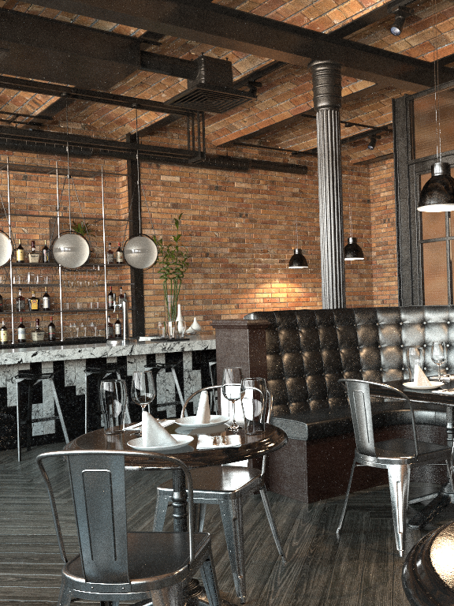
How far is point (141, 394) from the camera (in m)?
2.719
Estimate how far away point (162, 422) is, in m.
2.917
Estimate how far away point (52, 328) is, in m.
8.500
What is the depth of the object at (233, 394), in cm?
280.4
